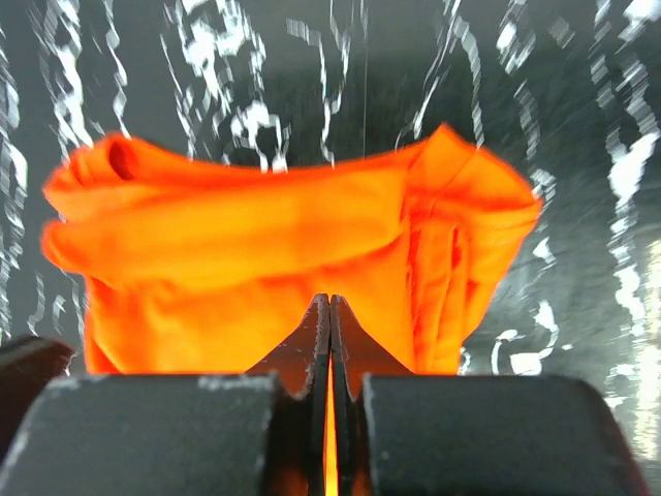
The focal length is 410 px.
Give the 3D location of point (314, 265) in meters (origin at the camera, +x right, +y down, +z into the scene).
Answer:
(-0.010, 0.006, 0.199)

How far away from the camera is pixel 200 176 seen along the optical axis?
0.231 meters

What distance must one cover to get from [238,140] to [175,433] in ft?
0.734

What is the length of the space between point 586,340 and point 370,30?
193mm

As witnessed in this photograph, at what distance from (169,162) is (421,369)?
0.600ft

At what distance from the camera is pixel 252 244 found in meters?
0.198

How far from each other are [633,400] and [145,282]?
0.841 feet

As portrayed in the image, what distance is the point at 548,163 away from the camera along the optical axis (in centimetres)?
19.6

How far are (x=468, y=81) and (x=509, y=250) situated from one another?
0.285 feet

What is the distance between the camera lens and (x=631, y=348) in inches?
7.75

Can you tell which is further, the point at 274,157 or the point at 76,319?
the point at 76,319

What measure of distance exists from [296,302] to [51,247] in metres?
0.124

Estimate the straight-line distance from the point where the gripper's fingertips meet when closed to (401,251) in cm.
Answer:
5.9

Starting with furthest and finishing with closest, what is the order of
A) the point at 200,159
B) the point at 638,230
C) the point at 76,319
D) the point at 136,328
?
the point at 76,319, the point at 200,159, the point at 136,328, the point at 638,230

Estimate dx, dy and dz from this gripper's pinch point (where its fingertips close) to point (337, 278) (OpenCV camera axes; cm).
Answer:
(0.3, -0.7, 5.1)

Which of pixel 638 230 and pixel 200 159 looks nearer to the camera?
pixel 638 230

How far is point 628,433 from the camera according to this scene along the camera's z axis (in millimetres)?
202

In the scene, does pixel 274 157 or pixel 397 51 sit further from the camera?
pixel 274 157

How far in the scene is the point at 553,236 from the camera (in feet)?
0.654

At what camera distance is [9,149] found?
0.280 m

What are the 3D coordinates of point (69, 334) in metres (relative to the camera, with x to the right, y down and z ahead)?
(-0.191, 0.059, 0.288)

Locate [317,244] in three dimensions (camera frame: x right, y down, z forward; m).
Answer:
(-0.008, -0.004, 0.196)

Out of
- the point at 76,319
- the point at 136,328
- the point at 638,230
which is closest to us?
the point at 638,230

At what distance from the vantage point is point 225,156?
0.784ft

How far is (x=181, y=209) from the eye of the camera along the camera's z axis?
19.7 cm

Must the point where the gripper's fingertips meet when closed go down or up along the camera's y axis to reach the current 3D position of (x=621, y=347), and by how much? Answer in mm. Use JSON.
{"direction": "down", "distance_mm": 28}

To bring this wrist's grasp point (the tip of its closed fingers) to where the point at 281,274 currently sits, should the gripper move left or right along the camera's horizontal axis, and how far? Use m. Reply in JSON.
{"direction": "left", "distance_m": 0.025}
